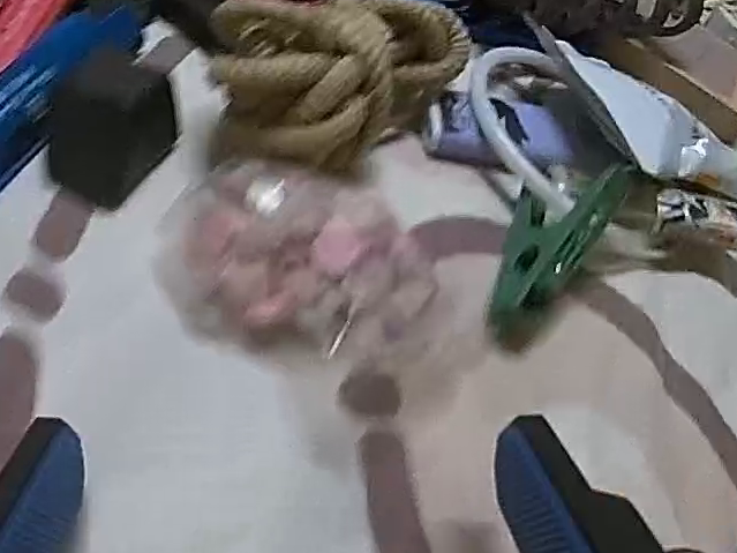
In reality, the black cube at 110,113 is 3.1 cm wide.
The straight-line distance between the black cube at 110,113 and the green clip at 546,248 is 10.9 cm.
In camera coordinates, the black cube at 110,113 has a depth of 16.0 cm.
